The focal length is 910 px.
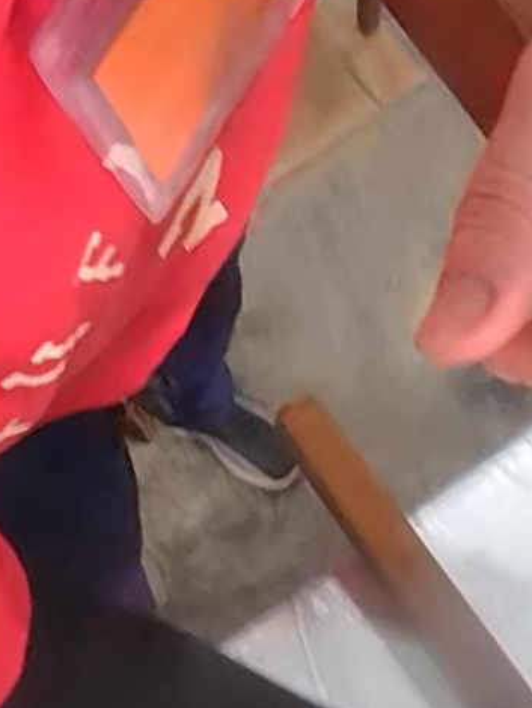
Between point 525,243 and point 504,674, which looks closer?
point 525,243

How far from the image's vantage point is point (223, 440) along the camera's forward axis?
1.349 m

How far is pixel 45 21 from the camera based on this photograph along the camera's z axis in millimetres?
214

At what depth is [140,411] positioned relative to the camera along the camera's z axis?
2.151 ft

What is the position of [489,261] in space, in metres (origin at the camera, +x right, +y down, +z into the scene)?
(0.040, -0.016, 0.162)

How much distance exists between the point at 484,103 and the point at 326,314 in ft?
4.154

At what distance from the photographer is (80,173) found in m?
0.240

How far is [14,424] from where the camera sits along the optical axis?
0.968ft

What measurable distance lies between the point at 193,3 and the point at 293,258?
1.304m

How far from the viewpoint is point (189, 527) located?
1.359 metres

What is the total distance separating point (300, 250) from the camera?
1.557 meters

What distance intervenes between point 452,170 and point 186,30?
1423mm

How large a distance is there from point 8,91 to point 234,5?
0.081m

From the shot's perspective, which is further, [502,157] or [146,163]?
[146,163]

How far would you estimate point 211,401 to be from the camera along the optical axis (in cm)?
124.4

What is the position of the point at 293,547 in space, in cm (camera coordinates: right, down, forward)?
(4.0, 28.7, 133.9)

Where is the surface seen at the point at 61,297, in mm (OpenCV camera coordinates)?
(-57, -16, 256)

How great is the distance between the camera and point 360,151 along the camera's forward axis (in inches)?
65.16

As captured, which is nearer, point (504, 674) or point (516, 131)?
point (516, 131)

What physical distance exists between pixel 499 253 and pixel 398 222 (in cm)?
144.9

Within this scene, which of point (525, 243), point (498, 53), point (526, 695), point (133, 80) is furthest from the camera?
point (526, 695)

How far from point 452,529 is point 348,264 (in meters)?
0.913

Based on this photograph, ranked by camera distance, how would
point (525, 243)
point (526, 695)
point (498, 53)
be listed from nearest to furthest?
point (525, 243) → point (498, 53) → point (526, 695)
